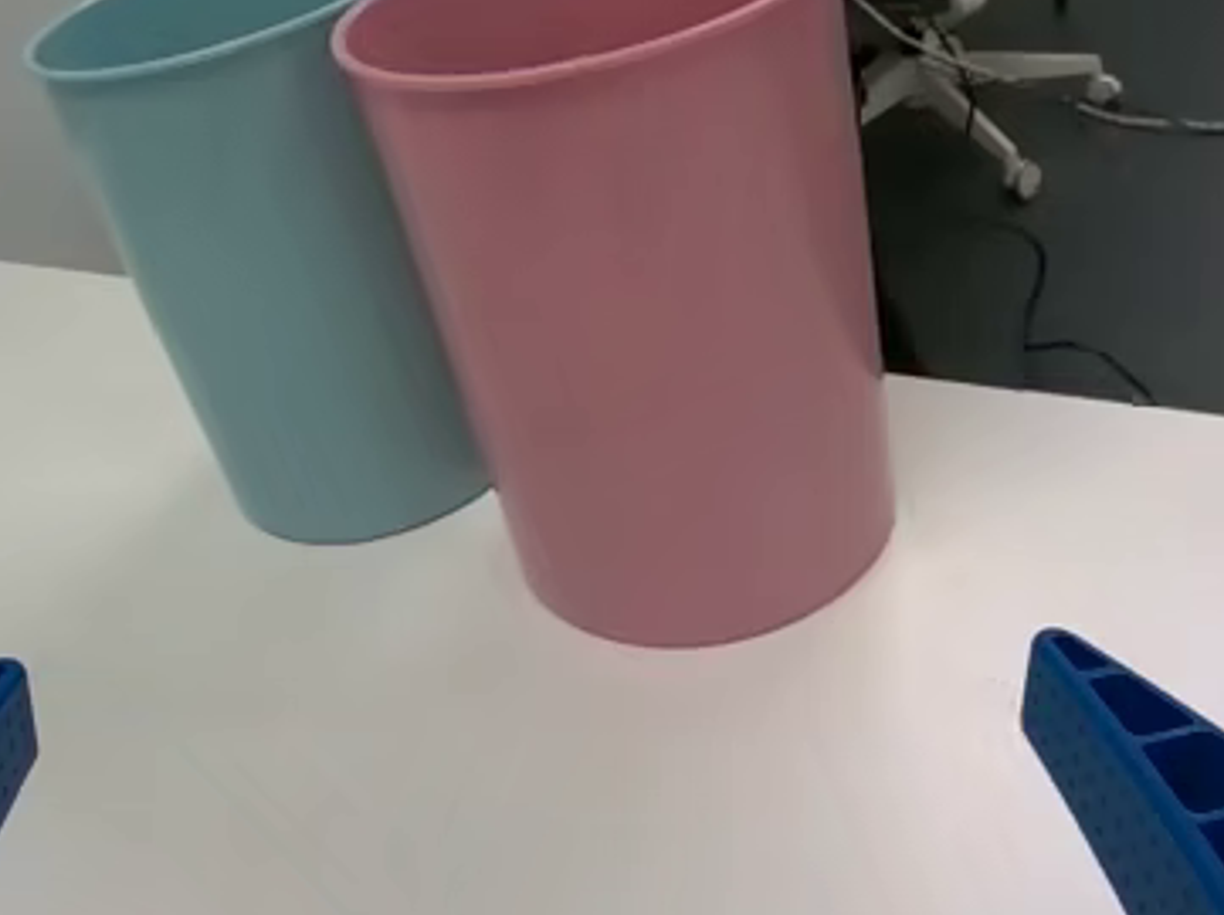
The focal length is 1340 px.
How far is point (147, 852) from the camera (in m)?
0.445
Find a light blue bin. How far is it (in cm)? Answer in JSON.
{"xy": [222, 144], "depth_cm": 46.7}
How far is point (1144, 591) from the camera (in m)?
0.441
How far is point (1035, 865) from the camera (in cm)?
36.5
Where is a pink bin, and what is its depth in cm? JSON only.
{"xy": [635, 205], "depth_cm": 37.5}
